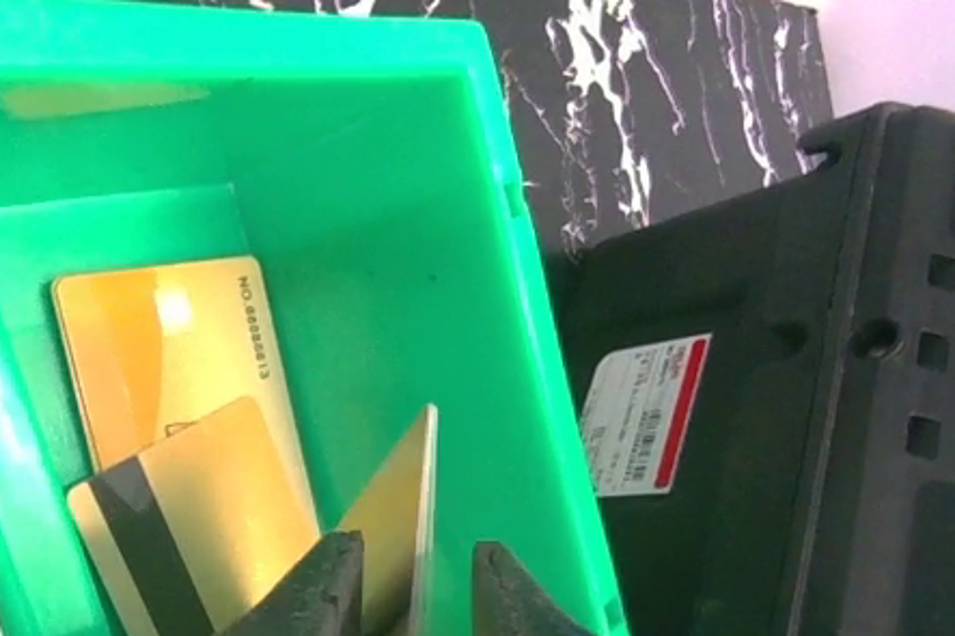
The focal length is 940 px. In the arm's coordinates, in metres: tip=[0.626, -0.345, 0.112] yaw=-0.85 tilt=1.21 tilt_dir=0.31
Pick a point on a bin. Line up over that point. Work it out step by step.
Bin: pixel (369, 201)
Going straight down, the gripper lands at: (156, 569)
Offset right in the image: about 0.022 m
Offset up in the image: about 0.078 m
Image right, in the arm's axes = (cos(yaw), sin(yaw)) = (cos(-0.85), sin(-0.85)) = (0.660, -0.751)
Image up, in the arm's axes = (-sin(yaw), cos(yaw)) = (0.751, 0.660)
Move = offset right * image right + offset up * image up = 0.022 * (0.660, -0.751) + 0.078 * (0.751, 0.660) = (0.073, 0.035) m
Goal = tip + move = (0.626, -0.345) + (0.073, 0.035) = (0.699, -0.310) m
Distance to move = sqrt(0.073^2 + 0.035^2) = 0.081 m
Lined up to begin with (within 0.02 m)? 0.081 >= 0.02, so no
